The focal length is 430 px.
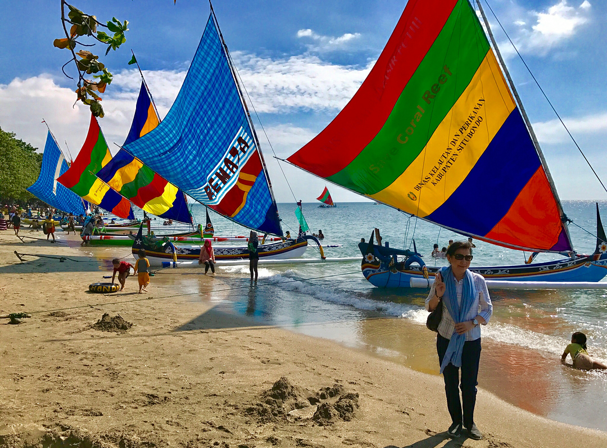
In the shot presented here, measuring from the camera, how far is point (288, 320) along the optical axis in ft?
33.2

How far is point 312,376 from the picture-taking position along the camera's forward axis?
5.92 meters

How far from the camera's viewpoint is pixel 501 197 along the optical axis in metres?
11.2

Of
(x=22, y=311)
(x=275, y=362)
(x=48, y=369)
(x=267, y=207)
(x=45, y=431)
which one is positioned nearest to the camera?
(x=45, y=431)

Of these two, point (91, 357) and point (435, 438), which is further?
point (91, 357)

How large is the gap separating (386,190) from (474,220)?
8.53 ft

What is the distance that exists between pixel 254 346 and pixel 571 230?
2620 inches

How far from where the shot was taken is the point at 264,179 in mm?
17766

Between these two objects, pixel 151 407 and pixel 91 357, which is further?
pixel 91 357

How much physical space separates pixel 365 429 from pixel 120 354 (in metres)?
3.89

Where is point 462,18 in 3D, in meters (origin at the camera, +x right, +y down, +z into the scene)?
(4.00, -5.17, 10.69)

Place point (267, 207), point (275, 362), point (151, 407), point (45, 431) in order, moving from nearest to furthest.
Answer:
point (45, 431), point (151, 407), point (275, 362), point (267, 207)

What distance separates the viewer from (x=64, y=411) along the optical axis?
4.13 metres

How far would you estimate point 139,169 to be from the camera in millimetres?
25062

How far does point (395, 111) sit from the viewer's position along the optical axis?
11922 millimetres

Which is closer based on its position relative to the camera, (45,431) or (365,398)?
(45,431)

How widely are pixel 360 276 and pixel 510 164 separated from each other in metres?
8.74

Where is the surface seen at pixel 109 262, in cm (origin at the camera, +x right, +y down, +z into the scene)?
(-919, 181, 2012)

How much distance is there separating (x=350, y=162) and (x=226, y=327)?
650 cm

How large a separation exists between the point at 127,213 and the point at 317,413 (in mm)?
33962

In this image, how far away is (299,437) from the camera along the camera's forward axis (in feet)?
13.1

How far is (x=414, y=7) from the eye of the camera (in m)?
11.0

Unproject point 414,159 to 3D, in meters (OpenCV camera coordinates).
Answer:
(3.10, -1.81, 11.88)
